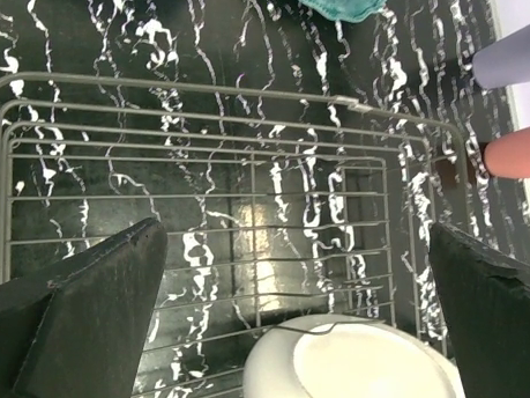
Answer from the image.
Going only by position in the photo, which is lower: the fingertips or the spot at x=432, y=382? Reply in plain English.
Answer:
The spot at x=432, y=382 is lower in the photo.
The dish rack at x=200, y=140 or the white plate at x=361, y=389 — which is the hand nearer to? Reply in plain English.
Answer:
The white plate is nearest.
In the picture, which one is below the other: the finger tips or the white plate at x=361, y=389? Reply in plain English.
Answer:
The white plate at x=361, y=389 appears below the finger tips in the picture.
